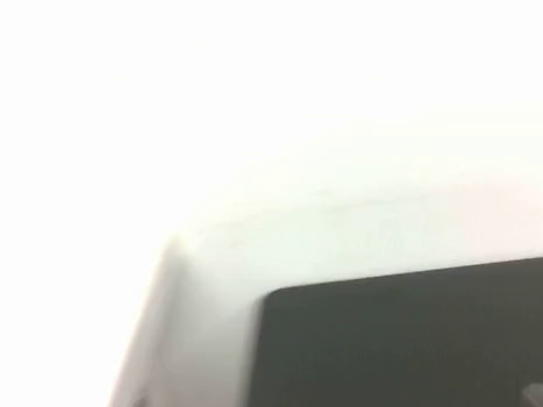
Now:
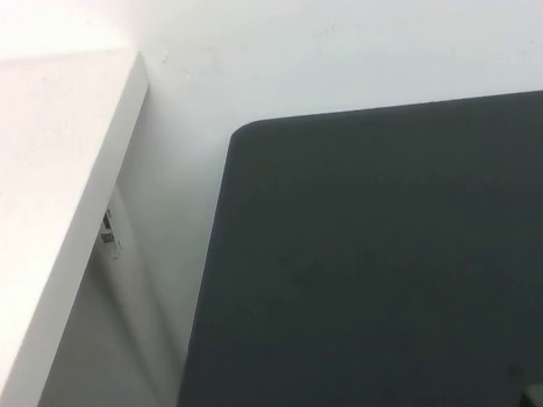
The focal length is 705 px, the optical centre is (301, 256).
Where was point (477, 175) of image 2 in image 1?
[479, 344]
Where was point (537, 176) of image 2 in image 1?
[539, 344]
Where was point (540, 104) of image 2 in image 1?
[534, 271]
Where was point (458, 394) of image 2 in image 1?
out of view
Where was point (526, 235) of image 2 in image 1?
hidden
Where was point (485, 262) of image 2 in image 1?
out of view
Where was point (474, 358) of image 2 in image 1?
out of view
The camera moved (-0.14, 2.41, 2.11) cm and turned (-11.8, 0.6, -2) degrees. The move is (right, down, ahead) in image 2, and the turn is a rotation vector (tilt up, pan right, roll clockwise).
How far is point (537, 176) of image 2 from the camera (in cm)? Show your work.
Match in image 1: (539, 344)
Lens distortion: small
Corrected for the turn = (539, 344) rotated by (11.8, -0.6, 2) degrees = (529, 206)
Shift in y = 206 - 176 = 30 px
Pixels from centre = 206 - 256 = -50 px
Depth = (focal length · move down - pixels from centre · move ahead) / shift = (705 · 2.41 - (-50) · 2.11) / 30 = (1699.05 - (-105.5)) / 30 = 1804.55 / 30 = 60.2 cm
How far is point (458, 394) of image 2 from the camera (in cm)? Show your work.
Match in image 1: out of view, so can't triangulate
Depth by eye ≈ 42.5 cm
